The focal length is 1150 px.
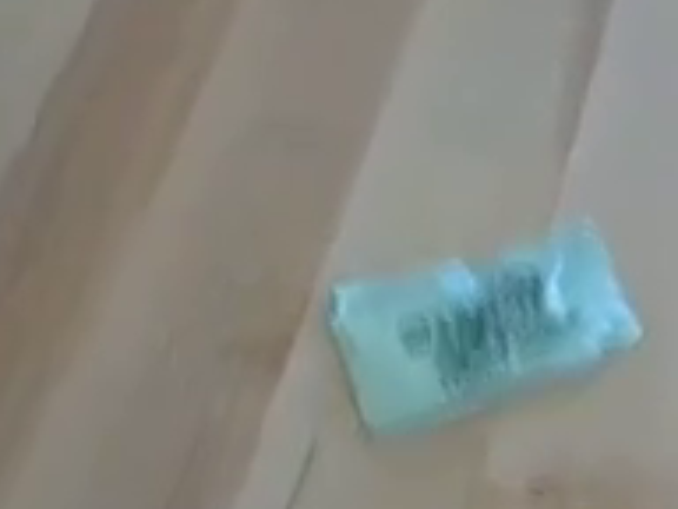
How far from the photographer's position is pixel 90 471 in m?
0.24

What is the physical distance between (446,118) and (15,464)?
0.12m

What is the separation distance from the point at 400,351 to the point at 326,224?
37 mm

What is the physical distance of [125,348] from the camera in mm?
256

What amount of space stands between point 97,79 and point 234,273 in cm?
6.6

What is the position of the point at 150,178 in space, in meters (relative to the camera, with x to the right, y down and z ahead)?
(-0.041, -0.016, 0.280)

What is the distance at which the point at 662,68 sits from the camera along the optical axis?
28.2 centimetres

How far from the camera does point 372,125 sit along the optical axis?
282 mm

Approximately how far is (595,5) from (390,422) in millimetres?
126

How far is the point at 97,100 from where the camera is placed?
11.58 inches

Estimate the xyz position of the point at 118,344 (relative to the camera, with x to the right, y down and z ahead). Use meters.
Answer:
(-0.045, 0.020, 0.257)

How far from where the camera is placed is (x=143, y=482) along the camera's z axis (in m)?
0.24

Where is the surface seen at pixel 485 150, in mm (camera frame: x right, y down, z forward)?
(35, -24, 274)

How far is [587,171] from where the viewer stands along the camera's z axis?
26.7cm

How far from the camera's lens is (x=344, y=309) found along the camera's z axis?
0.835ft

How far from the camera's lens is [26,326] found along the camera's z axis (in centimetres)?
26.2
